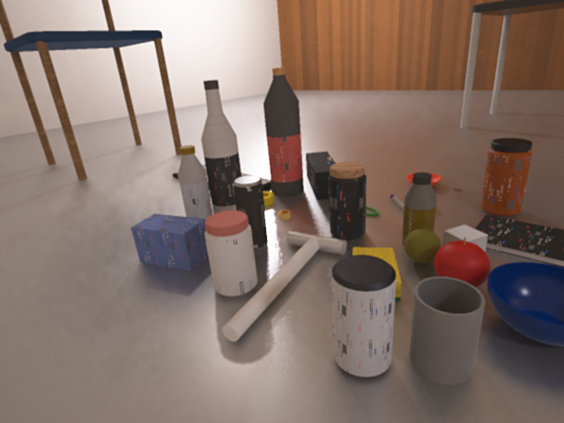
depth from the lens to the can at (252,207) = 644 millimetres
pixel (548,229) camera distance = 646 millimetres
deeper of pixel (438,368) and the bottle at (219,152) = the bottle at (219,152)
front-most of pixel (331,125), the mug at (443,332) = the mug at (443,332)
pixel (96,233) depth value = 814 millimetres
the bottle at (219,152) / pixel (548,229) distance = 636 millimetres
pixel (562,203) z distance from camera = 768 millimetres
